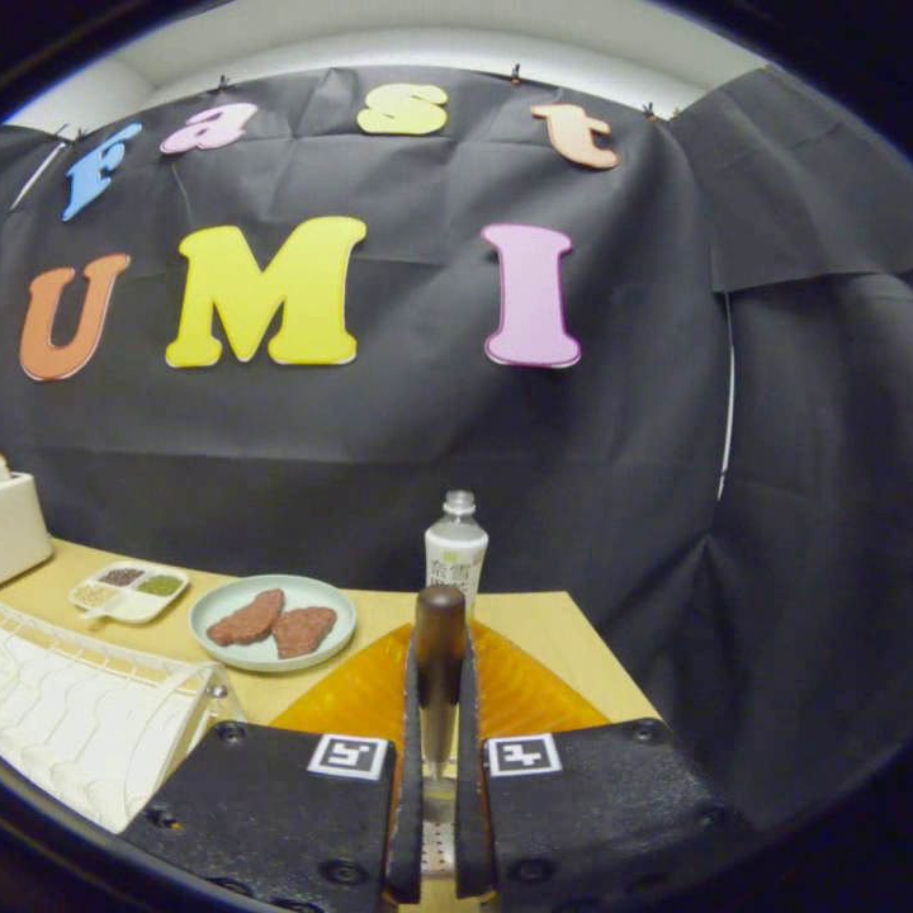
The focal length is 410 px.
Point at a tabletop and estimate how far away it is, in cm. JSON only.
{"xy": [563, 628], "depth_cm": 49.2}
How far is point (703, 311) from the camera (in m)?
0.644
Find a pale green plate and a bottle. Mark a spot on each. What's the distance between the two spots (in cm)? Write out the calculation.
Pale green plate: pixel (216, 606), depth ≈ 44.2 cm
Bottle: pixel (457, 548), depth ≈ 36.3 cm
Difference across the image ≈ 33.0 cm
Depth difference = 44.2 − 36.3 = 7.9 cm
Total distance = √(difference across the image² + depth difference²) = √(33.0² + 7.9²) = 33.9 cm
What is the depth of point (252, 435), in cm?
61.6
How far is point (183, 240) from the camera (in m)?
0.527
